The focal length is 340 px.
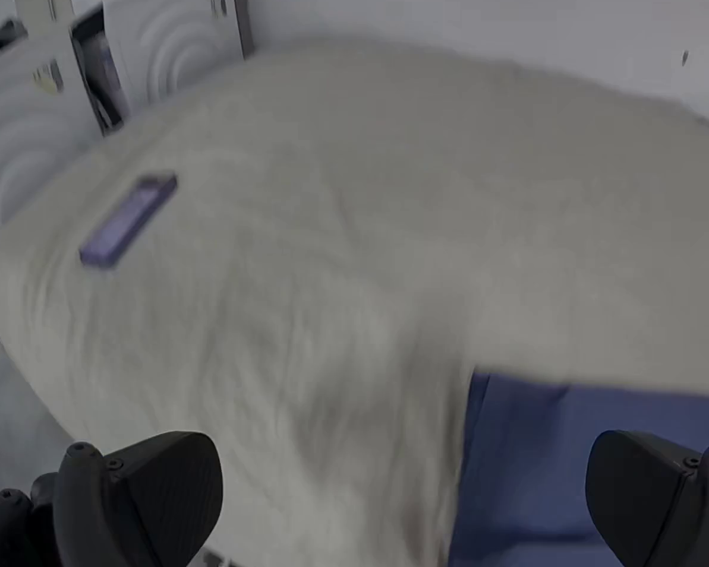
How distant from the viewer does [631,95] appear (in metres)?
0.643

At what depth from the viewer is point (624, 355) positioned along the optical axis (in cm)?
22.0

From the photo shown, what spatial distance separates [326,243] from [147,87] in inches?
35.37

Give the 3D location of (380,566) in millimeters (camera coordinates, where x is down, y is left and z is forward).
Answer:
(177, -8, 163)

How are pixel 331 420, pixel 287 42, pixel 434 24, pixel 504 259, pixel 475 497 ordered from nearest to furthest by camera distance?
pixel 475 497 → pixel 331 420 → pixel 504 259 → pixel 434 24 → pixel 287 42

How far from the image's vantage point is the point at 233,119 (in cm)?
55.0

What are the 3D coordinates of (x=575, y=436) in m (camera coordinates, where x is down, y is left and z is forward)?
(0.113, -0.153, 0.189)

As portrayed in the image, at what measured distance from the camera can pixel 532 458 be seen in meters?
0.188

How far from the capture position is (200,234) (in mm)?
361

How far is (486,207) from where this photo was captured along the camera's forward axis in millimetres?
342

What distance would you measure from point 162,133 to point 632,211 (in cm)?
79.7

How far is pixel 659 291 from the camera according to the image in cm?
24.9

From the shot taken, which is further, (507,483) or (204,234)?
(204,234)

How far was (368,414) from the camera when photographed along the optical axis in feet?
0.741

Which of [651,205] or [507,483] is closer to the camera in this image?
[507,483]

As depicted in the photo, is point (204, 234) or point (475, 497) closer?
point (475, 497)

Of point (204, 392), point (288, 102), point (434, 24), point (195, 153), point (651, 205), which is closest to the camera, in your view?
point (204, 392)

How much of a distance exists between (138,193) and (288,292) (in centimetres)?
32.8

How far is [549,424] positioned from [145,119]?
89.7cm

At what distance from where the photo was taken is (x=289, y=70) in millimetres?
723

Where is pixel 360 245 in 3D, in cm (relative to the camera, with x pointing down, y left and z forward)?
(-3.7, -0.5, 32.5)

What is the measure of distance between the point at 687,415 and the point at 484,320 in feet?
0.678

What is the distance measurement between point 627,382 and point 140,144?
2.642 feet
